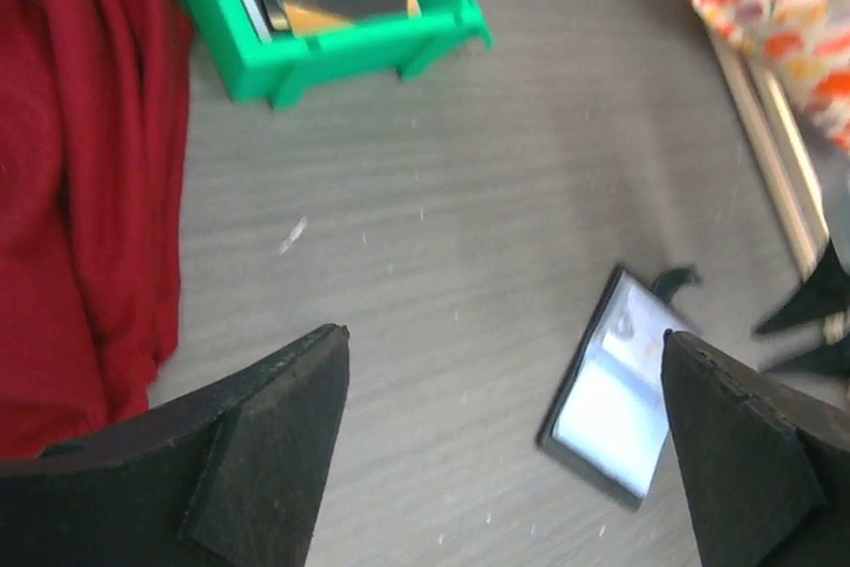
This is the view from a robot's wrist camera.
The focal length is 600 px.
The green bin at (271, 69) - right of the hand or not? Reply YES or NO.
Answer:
NO
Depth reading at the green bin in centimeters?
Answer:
29.4 centimeters
